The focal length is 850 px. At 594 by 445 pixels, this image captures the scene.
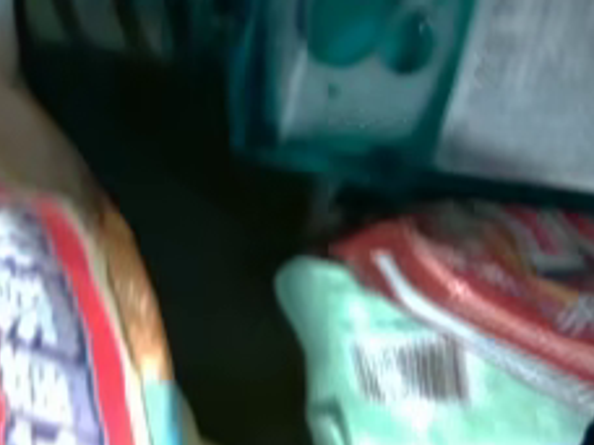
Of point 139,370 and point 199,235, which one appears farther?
point 199,235

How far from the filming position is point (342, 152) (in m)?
0.162

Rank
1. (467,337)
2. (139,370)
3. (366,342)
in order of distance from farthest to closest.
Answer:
(366,342)
(467,337)
(139,370)

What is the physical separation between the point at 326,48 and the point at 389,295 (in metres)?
0.050

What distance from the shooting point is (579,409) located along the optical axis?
0.604 feet

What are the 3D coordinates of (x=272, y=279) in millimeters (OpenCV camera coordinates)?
(-7, 13, 203)

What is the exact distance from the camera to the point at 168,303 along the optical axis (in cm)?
20.4

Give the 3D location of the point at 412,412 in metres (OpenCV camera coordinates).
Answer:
(0.024, 0.041, 0.194)

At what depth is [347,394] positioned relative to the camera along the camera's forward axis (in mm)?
196

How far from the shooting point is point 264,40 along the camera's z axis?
0.499 feet

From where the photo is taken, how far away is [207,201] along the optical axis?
196 mm

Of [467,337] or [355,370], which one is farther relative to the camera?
[355,370]

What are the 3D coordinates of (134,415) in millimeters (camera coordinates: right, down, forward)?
(-28, 32, 144)

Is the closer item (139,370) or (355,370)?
(139,370)

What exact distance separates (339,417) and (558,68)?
0.295ft

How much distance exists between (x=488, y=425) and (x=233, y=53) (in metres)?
0.097

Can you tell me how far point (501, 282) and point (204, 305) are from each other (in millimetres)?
75

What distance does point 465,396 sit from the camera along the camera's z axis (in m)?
0.191

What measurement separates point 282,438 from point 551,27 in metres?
0.115

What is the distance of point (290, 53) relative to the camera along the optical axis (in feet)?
0.493

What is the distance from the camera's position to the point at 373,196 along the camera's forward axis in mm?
174

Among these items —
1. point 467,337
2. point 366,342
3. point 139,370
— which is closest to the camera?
point 139,370

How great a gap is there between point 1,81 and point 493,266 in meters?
0.093
